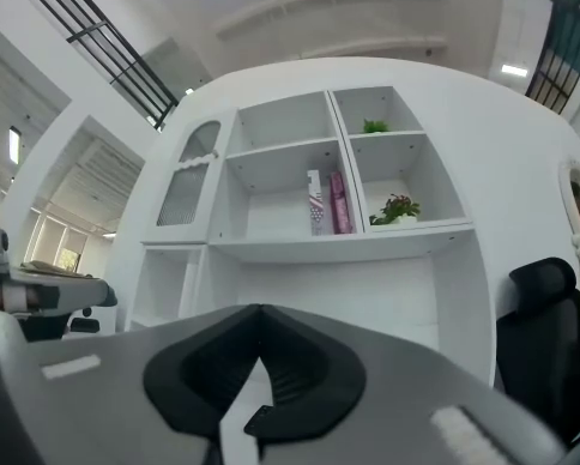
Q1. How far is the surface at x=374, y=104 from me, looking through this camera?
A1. ~26.1 inches

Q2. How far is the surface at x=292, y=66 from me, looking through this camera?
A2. ~53.4 inches

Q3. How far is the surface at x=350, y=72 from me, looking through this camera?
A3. ~42.7 inches

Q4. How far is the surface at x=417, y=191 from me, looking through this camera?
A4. ~23.4 inches

